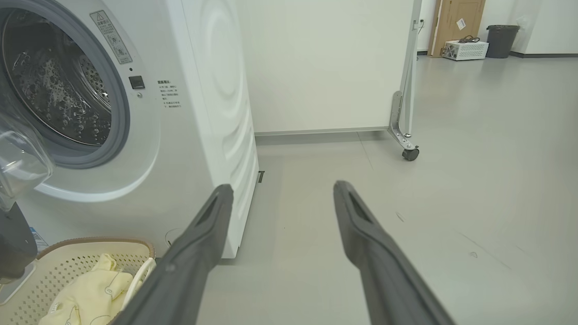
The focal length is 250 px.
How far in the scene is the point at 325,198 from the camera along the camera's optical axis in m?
0.86

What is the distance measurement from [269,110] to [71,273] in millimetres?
824

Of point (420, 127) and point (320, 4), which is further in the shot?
point (420, 127)

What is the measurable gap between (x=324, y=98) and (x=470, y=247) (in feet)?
2.34

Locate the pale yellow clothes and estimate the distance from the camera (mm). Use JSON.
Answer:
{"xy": [89, 297], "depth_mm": 484}

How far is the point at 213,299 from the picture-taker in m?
0.58

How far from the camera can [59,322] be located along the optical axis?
0.46 meters

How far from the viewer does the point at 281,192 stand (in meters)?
0.90

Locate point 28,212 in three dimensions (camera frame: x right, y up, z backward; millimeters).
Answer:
(-627, -121, -584)

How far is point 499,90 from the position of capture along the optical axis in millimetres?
1689

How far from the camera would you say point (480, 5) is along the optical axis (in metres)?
2.50

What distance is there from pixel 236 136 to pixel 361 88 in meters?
0.62

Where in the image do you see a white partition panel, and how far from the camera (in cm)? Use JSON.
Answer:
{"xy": [326, 49], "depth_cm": 97.4}

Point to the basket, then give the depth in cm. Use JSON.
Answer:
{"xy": [83, 245], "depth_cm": 56.9}

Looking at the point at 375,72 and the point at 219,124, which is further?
the point at 375,72

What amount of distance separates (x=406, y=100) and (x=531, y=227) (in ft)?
2.03

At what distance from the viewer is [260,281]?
2.002ft

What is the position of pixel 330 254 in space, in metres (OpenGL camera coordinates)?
(0.106, -0.237, -0.666)

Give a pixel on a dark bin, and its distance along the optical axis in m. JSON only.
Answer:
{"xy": [501, 39], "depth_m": 2.515}

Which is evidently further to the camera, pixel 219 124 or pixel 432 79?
pixel 432 79

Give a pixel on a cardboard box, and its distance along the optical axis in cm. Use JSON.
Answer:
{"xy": [457, 19], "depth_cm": 254.8}

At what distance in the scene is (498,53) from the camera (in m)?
2.58
